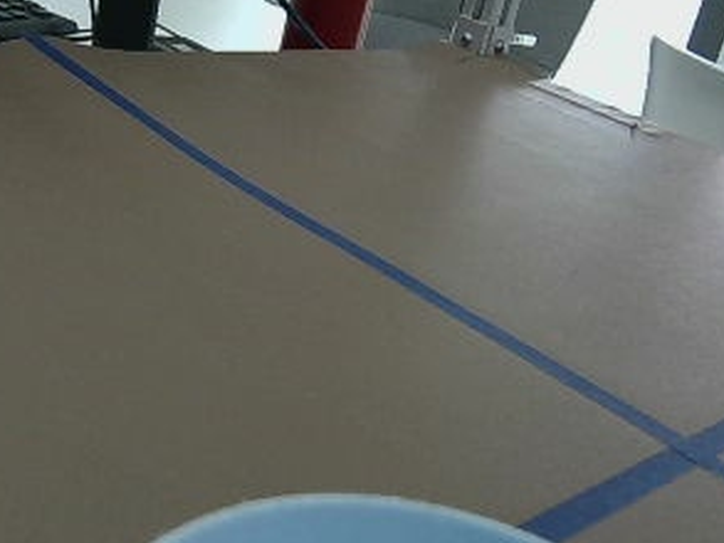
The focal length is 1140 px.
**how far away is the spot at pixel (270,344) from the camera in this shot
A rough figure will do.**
0.36m

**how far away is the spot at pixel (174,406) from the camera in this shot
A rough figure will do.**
0.32m

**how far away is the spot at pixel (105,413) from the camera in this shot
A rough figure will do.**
0.30m

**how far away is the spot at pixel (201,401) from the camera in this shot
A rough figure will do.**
0.32m

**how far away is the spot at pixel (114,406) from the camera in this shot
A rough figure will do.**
0.31m

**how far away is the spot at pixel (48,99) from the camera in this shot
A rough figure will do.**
0.53m

